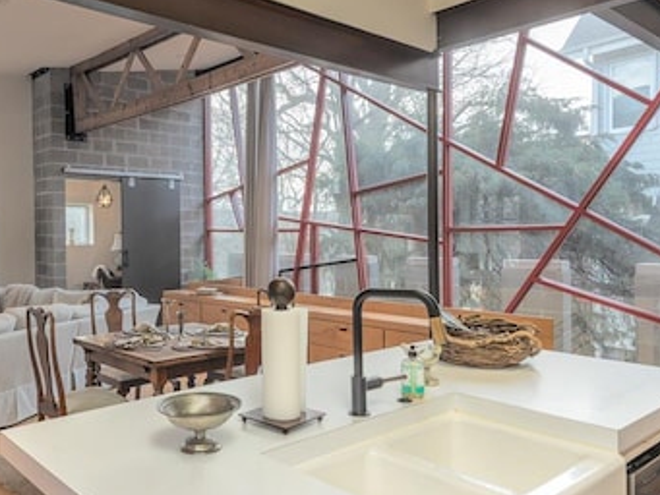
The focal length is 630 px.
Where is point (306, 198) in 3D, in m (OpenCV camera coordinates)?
(-0.31, -0.58, 7.84)

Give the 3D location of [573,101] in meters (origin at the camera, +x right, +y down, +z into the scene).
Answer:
(1.96, -1.17, 5.69)

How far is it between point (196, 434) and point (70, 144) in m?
7.38

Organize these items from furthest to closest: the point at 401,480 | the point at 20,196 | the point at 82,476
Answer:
the point at 20,196 > the point at 401,480 > the point at 82,476

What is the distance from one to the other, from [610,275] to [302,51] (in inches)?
138

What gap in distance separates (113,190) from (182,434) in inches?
292

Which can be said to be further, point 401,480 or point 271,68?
point 271,68

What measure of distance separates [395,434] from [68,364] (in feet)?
12.9

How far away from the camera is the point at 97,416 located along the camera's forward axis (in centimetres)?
147

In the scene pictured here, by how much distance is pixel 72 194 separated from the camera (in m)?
7.88

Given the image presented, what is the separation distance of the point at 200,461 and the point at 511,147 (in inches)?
210

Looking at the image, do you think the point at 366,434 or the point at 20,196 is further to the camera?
the point at 20,196

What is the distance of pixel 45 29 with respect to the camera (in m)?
5.81

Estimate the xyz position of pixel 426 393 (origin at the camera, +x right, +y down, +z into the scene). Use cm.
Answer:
(26, 41, 180)

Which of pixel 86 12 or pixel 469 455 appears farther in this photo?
pixel 86 12

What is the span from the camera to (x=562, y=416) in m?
1.60

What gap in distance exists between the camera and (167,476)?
3.69 ft

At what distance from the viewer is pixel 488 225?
6165 mm

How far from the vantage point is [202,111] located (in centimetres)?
936

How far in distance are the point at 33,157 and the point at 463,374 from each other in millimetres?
7532

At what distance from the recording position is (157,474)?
1132mm

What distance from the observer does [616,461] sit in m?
1.45

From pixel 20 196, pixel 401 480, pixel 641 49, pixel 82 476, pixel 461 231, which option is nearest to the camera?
pixel 82 476
